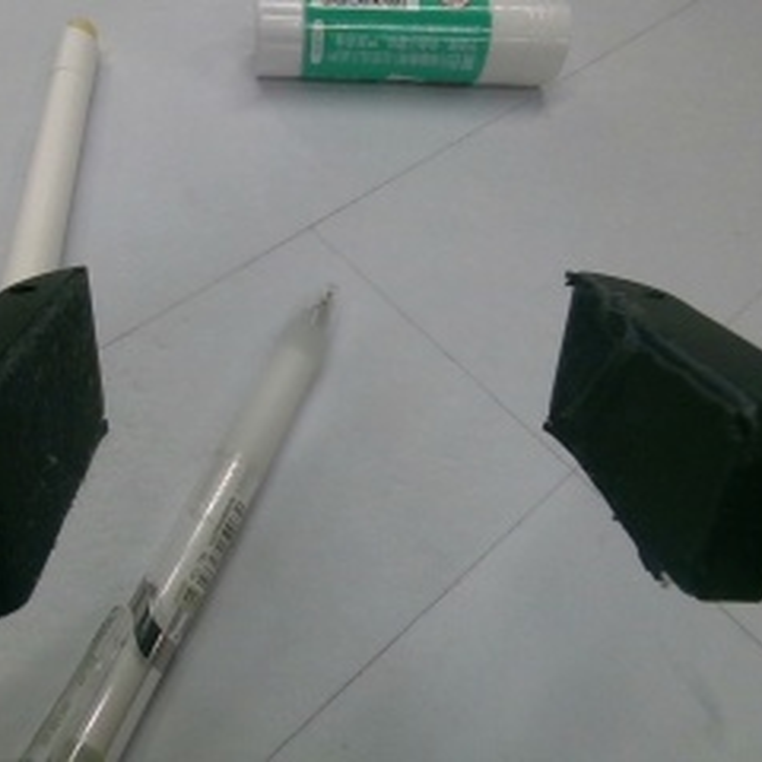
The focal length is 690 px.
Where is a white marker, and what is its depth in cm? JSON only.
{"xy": [46, 201], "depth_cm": 18.0}
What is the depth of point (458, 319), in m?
0.177
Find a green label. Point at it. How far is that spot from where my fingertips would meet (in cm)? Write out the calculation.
Where the fingertips would meet: at (312, 350), depth ≈ 10.8 cm
Green label: at (414, 39), depth ≈ 20.6 cm
Ahead = object depth - fingertip depth = 20.6 - 10.8 = 9.8 cm
Right of the fingertips ≈ 3.5 cm
Down from the fingertips ≈ -9.8 cm
Total distance = sqrt(ahead^2 + right^2 + down^2) = sqrt(9.8^2 + 3.5^2 + (-9.8)^2) = 14.3 cm
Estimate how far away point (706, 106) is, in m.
0.228
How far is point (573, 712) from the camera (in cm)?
13.1
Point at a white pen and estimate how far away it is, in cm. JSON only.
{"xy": [87, 725], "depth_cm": 12.0}
